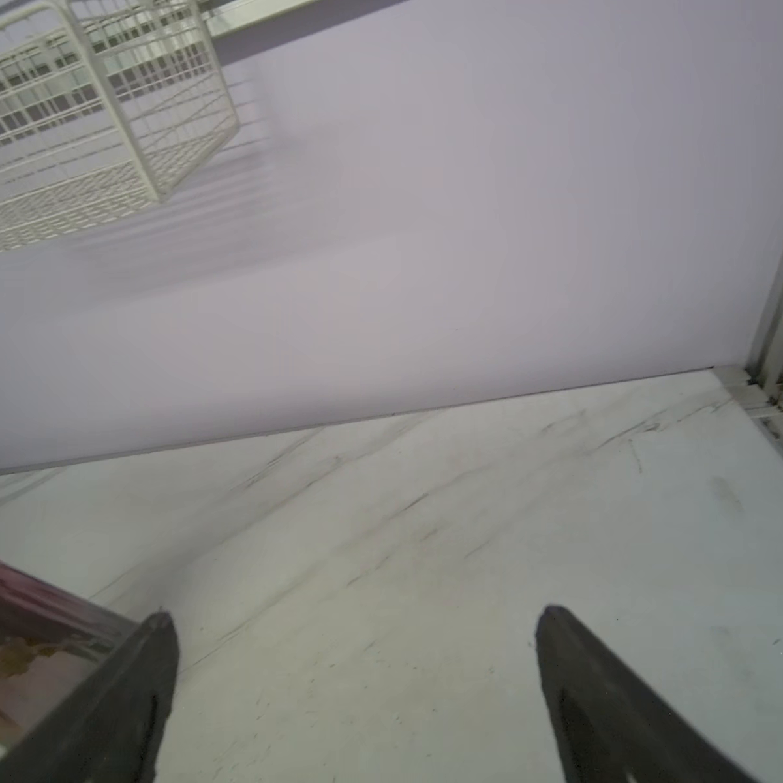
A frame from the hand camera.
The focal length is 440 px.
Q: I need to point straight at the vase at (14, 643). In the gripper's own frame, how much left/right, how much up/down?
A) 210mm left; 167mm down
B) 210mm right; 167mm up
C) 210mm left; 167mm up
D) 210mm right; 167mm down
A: A
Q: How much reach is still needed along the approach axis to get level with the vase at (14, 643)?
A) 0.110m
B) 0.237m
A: A
